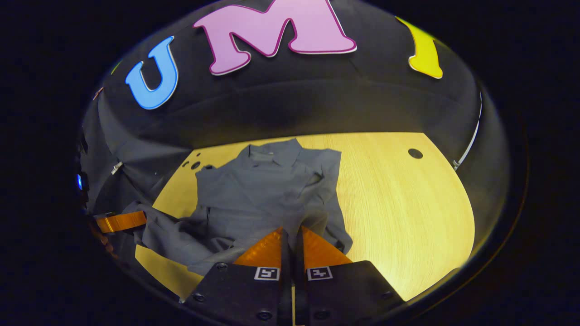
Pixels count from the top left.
Q: From this vantage point, how far off is the collar at column 267, row 156 (cm)? Return JSON.
A: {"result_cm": 46.5}
Q: Of the two, point column 282, row 105 and point column 389, row 206, which one is farther back? Return JSON.
A: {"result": "point column 282, row 105"}
Q: Can you tell how far point column 239, row 97 is from the camera (cm)? Return JSON.
A: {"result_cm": 36.1}
Q: Which of point column 306, row 231 or point column 362, row 95 is the shorter distance from the camera? Return JSON.
A: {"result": "point column 306, row 231"}
Q: Between the collar at column 267, row 156 and point column 239, row 97, what's the distance (cm)? Return JSON.
A: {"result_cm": 23.0}
